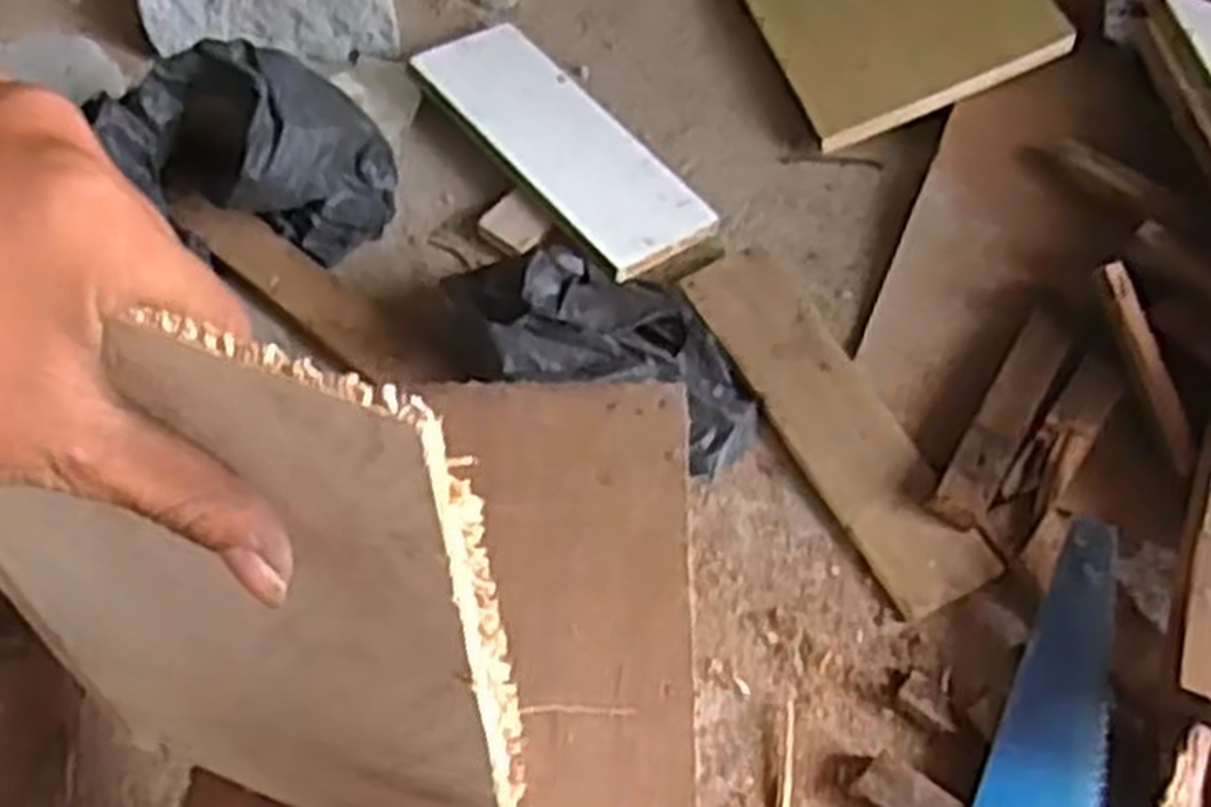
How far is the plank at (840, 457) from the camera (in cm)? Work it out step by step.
Opposite edges: (711, 261), (958, 601)
Actual size: about 28.8 cm
Apparent size = sqrt((958 - 711)^2 + (601 - 261)^2) = 420 px
Focal length: about 1220 px
Distance = focal length * actual size / apparent size = 1220 * 28.8 / 420 = 83.7 cm
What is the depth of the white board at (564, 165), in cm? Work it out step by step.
Opposite edges: (448, 43), (679, 254)
Actual size: about 24.0 cm
Apparent size = sqrt((679 - 448)^2 + (254 - 43)^2) = 313 px
Distance = focal length * actual size / apparent size = 1220 * 24.0 / 313 = 93.5 cm
